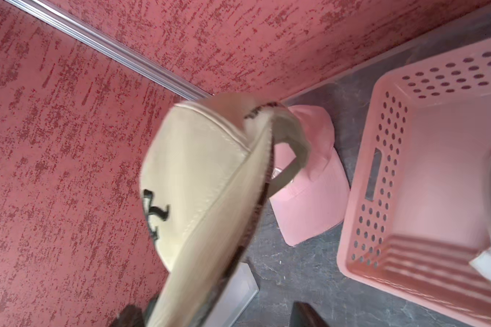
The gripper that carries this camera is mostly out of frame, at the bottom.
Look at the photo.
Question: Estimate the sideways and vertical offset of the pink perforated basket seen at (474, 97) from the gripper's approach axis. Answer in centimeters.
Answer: Right 31.9 cm, then up 3.6 cm

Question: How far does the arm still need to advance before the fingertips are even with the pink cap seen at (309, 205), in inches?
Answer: 11.9 in

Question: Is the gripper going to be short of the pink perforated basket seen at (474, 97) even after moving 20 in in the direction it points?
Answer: No

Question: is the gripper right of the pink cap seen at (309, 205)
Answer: No

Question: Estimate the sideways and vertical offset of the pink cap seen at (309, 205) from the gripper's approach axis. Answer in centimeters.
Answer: Right 16.4 cm, then down 14.3 cm

